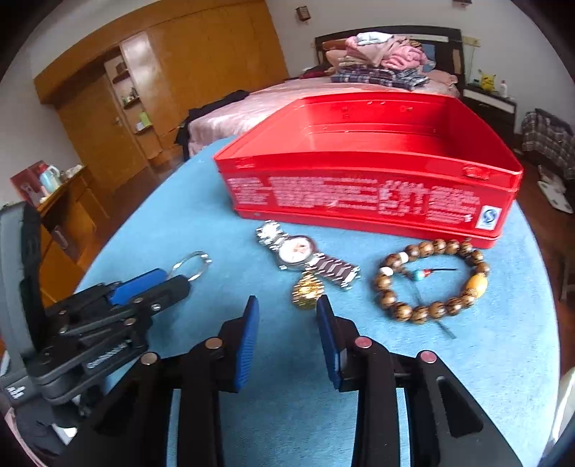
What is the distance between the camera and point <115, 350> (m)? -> Roughly 0.074 m from the viewpoint.
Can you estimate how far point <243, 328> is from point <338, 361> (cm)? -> Roughly 3.9 cm.
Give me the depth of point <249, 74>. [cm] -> 257.0 cm.
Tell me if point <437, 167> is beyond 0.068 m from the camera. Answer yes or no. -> Yes
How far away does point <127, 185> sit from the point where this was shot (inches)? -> Close to 102.4 in.
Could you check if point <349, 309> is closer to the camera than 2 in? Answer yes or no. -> No
